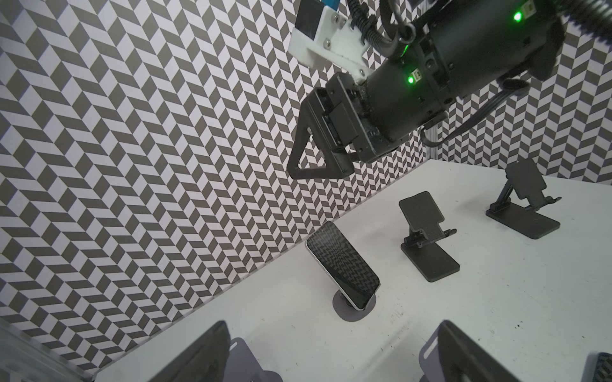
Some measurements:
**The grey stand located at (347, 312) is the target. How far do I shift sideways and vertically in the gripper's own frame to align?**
right 4.2 centimeters, down 26.1 centimeters

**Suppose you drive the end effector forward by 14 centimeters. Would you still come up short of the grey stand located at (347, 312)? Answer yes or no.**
yes

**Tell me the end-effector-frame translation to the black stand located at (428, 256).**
right 21.3 centimeters, down 20.3 centimeters, forward 29.0 centimeters

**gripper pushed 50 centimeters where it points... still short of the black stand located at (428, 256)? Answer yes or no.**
no

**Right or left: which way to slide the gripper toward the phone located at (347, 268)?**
right

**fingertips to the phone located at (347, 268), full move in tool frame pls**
right 3.9 centimeters, down 17.0 centimeters, forward 22.0 centimeters

